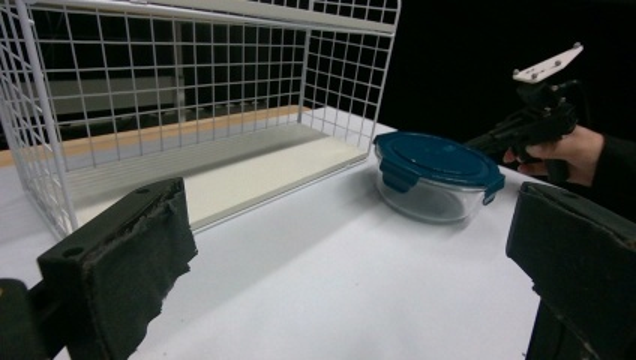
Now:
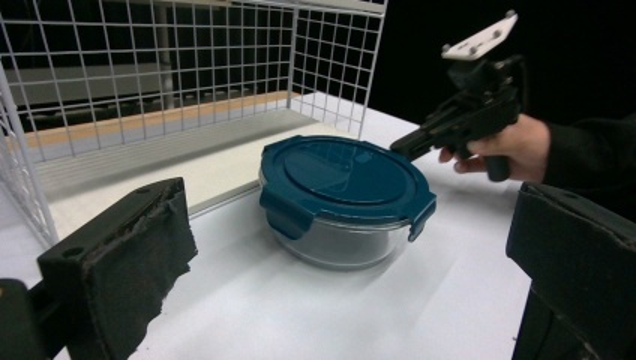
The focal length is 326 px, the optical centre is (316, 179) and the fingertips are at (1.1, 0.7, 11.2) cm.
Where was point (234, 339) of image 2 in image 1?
[246, 343]
